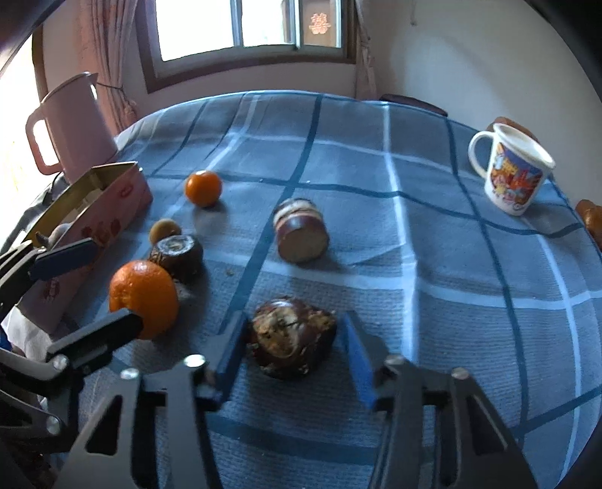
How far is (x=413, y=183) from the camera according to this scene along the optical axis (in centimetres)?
21.8

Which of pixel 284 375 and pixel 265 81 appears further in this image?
pixel 265 81

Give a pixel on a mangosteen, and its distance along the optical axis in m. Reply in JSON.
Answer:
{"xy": [177, 256], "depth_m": 0.134}

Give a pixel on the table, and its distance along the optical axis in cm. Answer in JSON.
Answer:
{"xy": [414, 263], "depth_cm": 14.1}

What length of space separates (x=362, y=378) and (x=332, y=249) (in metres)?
0.100

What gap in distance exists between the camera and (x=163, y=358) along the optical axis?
111 millimetres

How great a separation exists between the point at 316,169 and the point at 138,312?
21.6 centimetres

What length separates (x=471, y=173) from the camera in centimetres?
24.1

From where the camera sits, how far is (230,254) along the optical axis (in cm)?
16.2

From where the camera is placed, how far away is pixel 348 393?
9.9 centimetres

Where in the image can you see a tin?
(94, 203)

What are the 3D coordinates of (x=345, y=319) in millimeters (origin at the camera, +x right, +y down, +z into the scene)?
(25, 31, 108)

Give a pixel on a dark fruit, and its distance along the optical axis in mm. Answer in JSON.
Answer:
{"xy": [294, 340], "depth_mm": 94}

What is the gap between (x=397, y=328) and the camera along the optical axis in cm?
11.8

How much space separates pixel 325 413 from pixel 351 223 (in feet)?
0.451

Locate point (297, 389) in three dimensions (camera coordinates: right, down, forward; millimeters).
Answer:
(2, 67, 102)

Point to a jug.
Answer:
(72, 132)

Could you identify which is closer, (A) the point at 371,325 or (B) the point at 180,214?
(A) the point at 371,325

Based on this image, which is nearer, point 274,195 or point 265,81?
point 274,195

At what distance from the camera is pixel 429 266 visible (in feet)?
0.481

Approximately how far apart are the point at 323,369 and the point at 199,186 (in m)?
0.172

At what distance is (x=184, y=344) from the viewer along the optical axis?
0.387ft

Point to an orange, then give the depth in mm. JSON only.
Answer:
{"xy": [144, 297], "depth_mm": 99}
